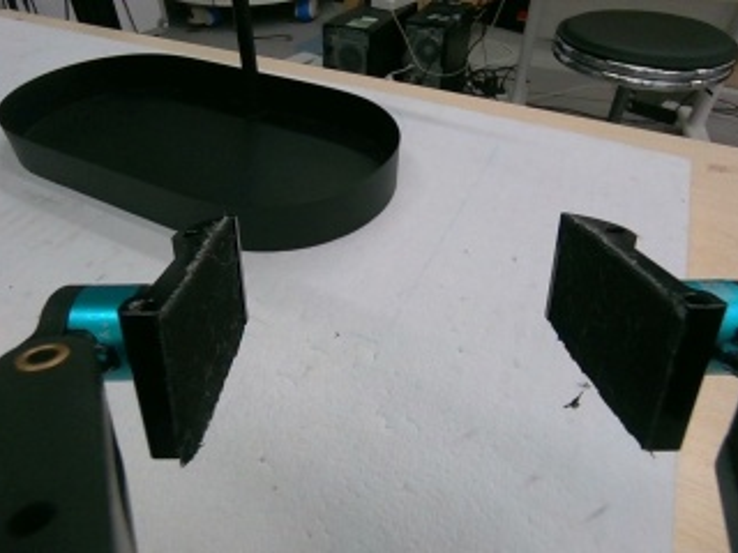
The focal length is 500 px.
Tell which is farther away: the spot at pixel x=580, y=284 or the spot at pixel x=224, y=44.
the spot at pixel x=224, y=44
Find the depth of the spot at pixel x=524, y=65. Use cm. No need to be exact.
170 centimeters
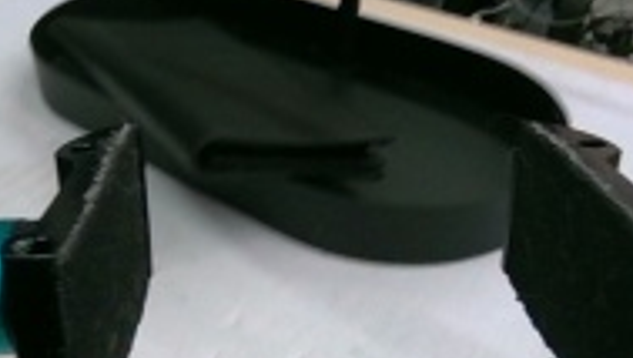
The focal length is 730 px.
Tell which is farther away: the spot at pixel x=82, y=202 or the spot at pixel x=95, y=31.
the spot at pixel x=95, y=31
Find the depth of the spot at pixel x=437, y=225. Use cm. No need to be exact.
28 centimeters
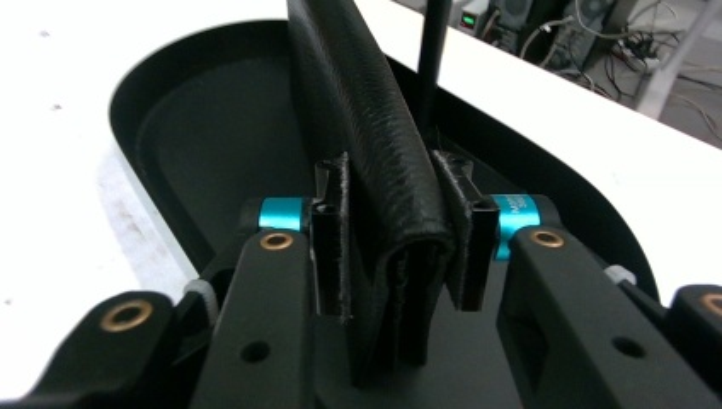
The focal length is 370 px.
Tell which is farther away: the spot at pixel x=656, y=200 or the spot at pixel x=31, y=111.
the spot at pixel x=31, y=111
Find the depth of the spot at pixel x=177, y=328. Use cm. No need to be exact.
6 centimeters
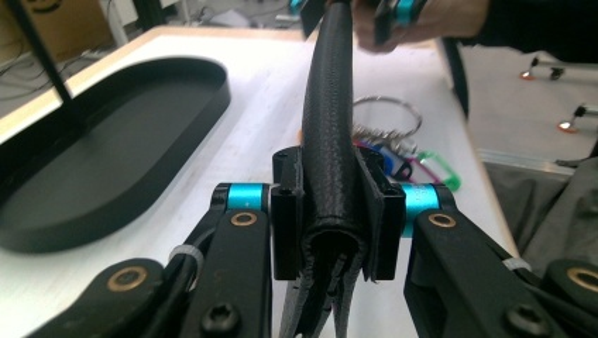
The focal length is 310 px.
Tell which is farther away: the spot at pixel x=494, y=61 or the spot at pixel x=241, y=161.
the spot at pixel x=494, y=61
Find the depth of the spot at pixel x=223, y=242. Use cm. No need to be exact.
7 centimeters
